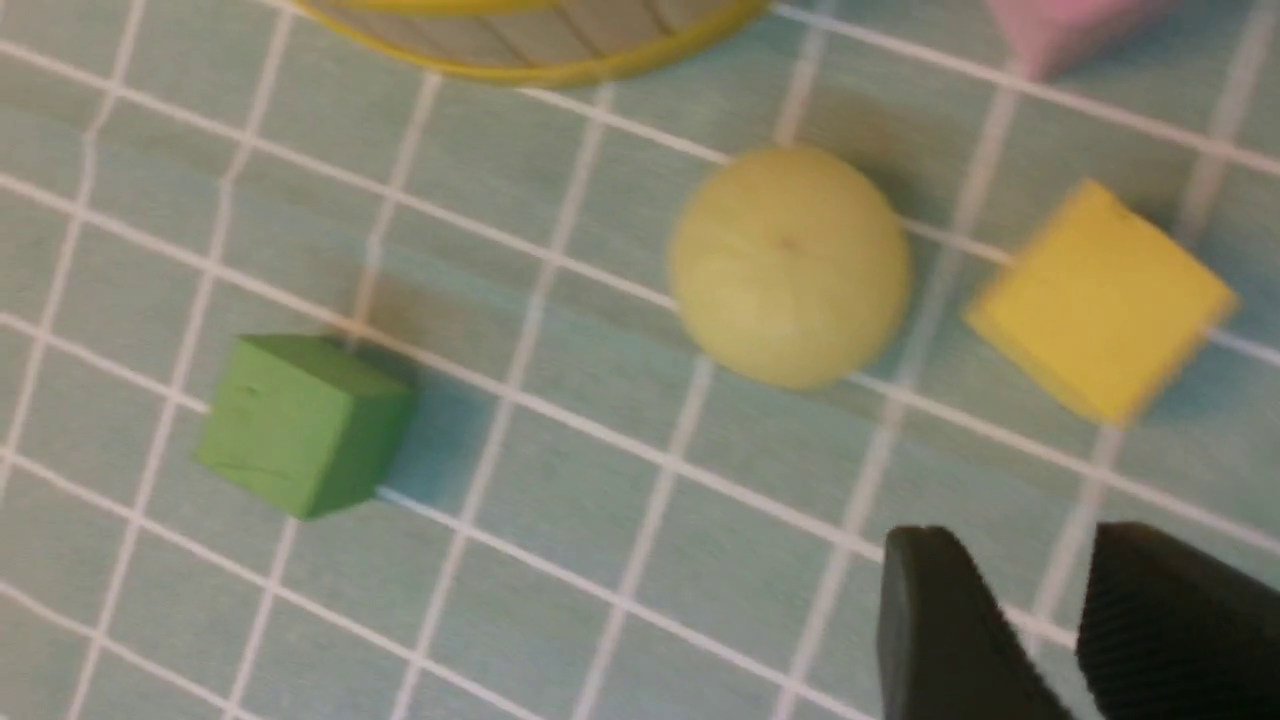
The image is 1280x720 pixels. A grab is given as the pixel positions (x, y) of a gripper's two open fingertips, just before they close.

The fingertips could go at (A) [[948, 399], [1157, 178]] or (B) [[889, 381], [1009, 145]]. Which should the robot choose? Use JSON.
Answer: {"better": "A", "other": "slips"}

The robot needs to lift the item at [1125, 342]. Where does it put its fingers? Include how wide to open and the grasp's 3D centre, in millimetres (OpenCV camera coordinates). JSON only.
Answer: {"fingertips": [[972, 230], [1179, 393]], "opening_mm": 60, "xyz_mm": [98, -16, 215]}

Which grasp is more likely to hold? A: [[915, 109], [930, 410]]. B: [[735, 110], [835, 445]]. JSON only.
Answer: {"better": "B", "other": "slips"}

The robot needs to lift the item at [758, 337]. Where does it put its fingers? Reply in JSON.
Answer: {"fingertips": [[668, 363], [922, 179]]}

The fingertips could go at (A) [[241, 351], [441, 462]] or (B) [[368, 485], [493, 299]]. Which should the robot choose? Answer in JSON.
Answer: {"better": "A", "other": "finger_hits_object"}

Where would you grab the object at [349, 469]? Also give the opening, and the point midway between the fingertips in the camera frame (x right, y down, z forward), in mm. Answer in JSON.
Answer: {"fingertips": [[273, 284], [393, 563]], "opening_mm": 87, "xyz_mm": [-92, 13, 258]}

